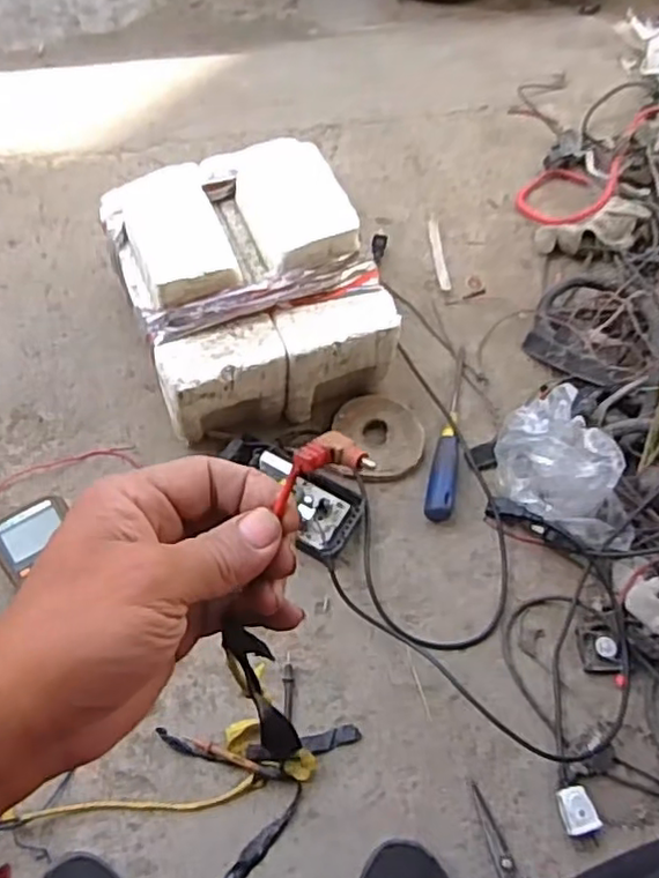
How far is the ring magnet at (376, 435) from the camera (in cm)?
84.9
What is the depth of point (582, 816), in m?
0.69
